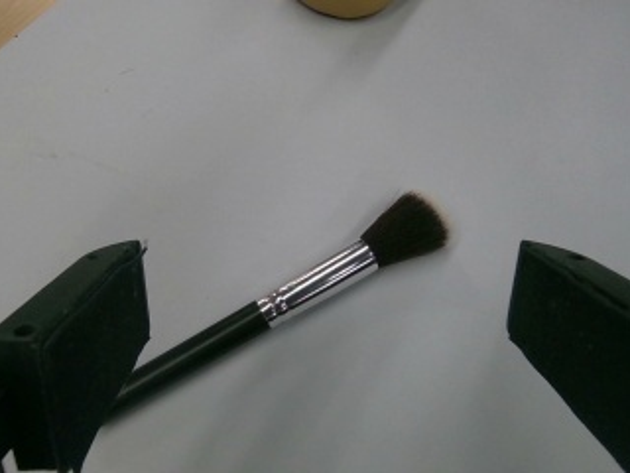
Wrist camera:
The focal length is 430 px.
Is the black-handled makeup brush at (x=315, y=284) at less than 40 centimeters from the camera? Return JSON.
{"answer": true}
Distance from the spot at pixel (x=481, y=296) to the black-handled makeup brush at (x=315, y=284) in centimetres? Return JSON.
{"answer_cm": 6.1}
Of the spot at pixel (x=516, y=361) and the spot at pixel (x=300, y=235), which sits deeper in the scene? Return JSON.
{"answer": "spot at pixel (x=300, y=235)"}
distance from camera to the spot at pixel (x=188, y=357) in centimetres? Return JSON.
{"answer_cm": 15.1}
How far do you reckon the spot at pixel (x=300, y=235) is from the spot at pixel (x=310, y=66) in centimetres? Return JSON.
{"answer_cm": 9.6}
